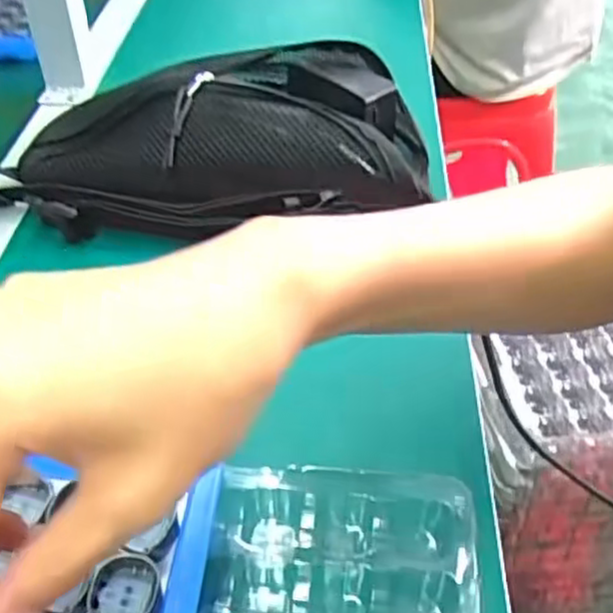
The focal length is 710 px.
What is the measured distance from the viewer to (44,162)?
0.49 m

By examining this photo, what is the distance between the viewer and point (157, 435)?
0.18 meters

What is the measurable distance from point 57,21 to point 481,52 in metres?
0.63

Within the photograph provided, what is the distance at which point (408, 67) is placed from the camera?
976mm

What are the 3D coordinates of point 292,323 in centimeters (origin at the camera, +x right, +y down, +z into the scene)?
(-0.4, 0.5, 19.7)

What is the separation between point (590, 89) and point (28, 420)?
199.0cm

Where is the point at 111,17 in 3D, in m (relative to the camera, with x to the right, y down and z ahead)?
(-0.323, -0.475, 1.178)

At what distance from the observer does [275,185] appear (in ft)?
1.52

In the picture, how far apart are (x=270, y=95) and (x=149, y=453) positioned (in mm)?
352

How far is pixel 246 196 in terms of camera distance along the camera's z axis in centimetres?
46.1

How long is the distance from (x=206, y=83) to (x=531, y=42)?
0.66 meters

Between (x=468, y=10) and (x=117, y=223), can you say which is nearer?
(x=117, y=223)

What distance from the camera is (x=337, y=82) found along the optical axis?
48.3 centimetres

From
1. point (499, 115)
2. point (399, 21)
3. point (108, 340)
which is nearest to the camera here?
point (108, 340)

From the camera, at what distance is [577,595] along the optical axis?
2.366ft

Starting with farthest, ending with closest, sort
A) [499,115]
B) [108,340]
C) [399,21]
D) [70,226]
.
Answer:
[499,115]
[399,21]
[70,226]
[108,340]

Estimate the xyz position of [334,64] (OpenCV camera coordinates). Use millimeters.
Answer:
(19, -164, 490)

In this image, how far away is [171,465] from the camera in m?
0.18

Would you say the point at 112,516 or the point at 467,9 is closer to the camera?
the point at 112,516

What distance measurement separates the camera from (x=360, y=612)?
0.29 meters

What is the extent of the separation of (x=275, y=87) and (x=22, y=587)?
1.244 feet

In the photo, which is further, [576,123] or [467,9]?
[576,123]

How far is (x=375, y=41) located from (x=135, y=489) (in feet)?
2.83
